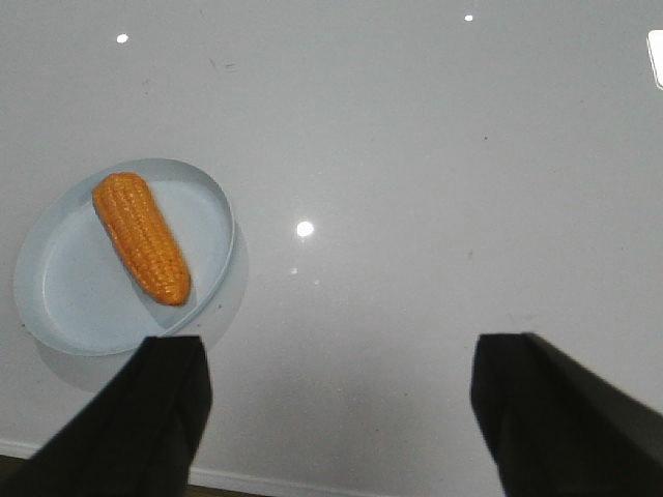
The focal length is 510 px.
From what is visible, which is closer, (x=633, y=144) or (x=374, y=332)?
(x=374, y=332)

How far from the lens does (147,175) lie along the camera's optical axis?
0.473 m

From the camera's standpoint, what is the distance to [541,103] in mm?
460

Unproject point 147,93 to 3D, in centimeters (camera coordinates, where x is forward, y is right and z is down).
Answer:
(53.8, -18.9, -15.0)

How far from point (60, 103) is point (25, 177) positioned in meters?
0.098

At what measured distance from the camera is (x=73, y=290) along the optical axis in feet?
1.390

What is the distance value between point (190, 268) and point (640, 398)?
0.335m

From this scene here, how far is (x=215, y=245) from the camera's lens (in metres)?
0.428

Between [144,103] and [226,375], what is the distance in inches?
12.23

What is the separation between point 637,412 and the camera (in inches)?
3.07

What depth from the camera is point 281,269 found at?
0.410 meters

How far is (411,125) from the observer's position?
467 millimetres

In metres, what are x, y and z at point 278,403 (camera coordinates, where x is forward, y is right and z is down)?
(0.358, -0.035, 0.117)

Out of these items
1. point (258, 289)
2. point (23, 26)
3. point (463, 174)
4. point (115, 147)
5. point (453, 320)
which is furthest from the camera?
point (23, 26)

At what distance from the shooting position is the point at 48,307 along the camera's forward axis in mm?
418

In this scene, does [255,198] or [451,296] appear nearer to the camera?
[451,296]

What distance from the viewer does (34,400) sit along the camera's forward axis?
0.384 m

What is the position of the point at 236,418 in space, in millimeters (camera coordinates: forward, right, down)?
(356, -64, 127)

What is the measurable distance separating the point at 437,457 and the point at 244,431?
129mm

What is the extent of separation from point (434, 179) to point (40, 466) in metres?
0.393

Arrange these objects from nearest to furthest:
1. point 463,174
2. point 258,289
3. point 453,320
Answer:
point 453,320 → point 258,289 → point 463,174

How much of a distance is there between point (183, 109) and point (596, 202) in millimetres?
389

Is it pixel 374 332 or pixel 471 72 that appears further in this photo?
pixel 471 72
